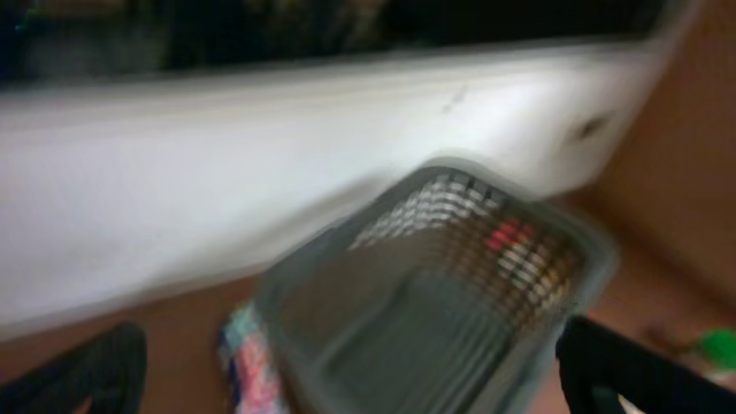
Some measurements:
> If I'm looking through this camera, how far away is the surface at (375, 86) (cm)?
61.5 centimetres.
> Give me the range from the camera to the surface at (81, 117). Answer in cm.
47.9 centimetres.
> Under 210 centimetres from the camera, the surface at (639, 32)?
Yes.
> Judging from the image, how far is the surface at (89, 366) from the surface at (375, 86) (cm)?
59.4 centimetres.
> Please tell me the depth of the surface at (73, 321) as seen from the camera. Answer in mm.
661 millimetres.
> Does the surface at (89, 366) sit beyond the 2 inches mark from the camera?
Yes.
